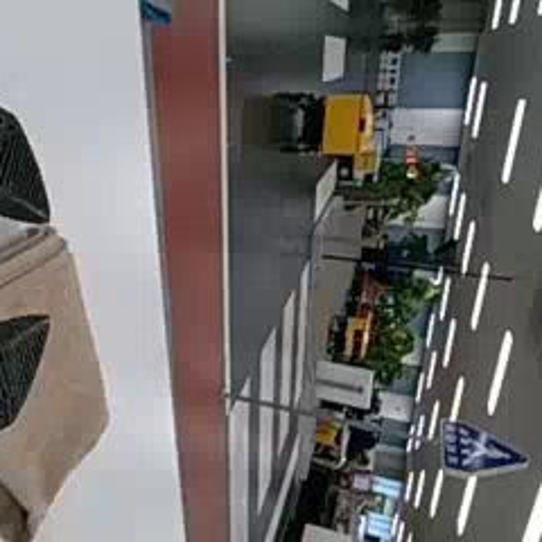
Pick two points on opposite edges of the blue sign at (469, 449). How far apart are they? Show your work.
True span ≈ 44.6 cm
Endpoints: (441, 449), (513, 449)
Span in pixels = 513 − 441 = 72 px
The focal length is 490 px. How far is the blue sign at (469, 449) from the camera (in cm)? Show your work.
Depth = focal length × true span / span in pixels = 490 × 44.6 / 72 = 303.5 cm
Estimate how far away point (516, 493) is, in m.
5.257
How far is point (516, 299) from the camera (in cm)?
643.3
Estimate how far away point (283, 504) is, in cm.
734.8
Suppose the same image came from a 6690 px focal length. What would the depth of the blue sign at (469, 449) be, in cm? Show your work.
Depth = focal length × true span / span in pixels = 6690 × 44.6 / 72 = 4144.1 cm
